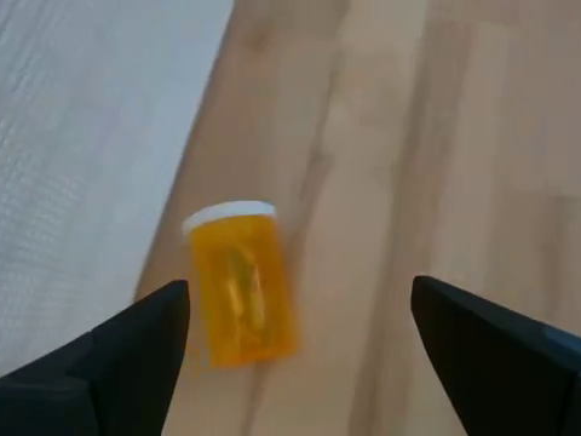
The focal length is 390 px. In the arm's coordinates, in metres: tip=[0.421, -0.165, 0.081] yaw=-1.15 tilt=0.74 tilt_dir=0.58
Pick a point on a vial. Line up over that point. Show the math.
Vial: at (239, 297)
Where the gripper would land: (308, 322)
Gap right in the picture ≈ -0.028 m
Gap up in the picture ≈ 0.009 m
Picture right, in the arm's axes = (cos(yaw), sin(yaw)) = (cos(-1.15), sin(-1.15)) = (0.408, -0.913)
Picture up, in the arm's axes = (-sin(yaw), cos(yaw)) = (0.913, 0.408)
Move = gap right × picture right + gap up × picture up = -0.028 × (0.408, -0.913) + 0.009 × (0.913, 0.408) = (-0.003, 0.029) m
New position = tip + move = (0.421, -0.165) + (-0.003, 0.029) = (0.418, -0.136) m
Distance to move = √((-0.003)² + 0.029²) = 0.029 m
Lined up before moving (within 0.02 m)? 0.029 ≥ 0.02, so no
